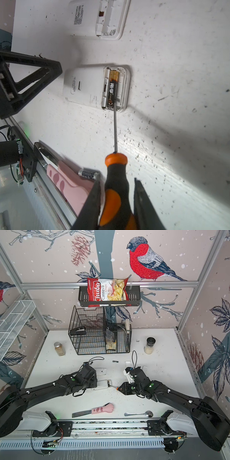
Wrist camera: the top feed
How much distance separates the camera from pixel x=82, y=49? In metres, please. Somewhere near 0.217 m.
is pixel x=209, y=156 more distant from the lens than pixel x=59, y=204 No
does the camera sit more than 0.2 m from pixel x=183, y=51 No
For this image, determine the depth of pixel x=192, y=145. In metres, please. 0.118 m, roughly.
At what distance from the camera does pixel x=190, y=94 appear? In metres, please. Somewhere near 0.118 m.
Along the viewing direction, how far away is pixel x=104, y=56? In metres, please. It's 0.186 m away.
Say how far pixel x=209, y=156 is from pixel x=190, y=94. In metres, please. The distance is about 0.054 m.
